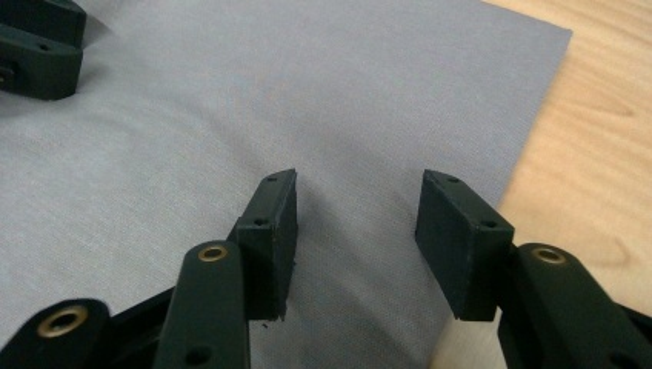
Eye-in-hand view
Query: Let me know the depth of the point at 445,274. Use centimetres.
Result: 7.8 centimetres
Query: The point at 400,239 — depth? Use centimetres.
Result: 9.4 centimetres
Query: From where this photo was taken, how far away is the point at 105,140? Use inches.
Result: 4.4 inches
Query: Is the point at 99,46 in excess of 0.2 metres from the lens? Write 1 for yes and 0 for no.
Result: 0
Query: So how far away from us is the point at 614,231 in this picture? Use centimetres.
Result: 11.1 centimetres
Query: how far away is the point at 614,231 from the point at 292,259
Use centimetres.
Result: 10.8 centimetres
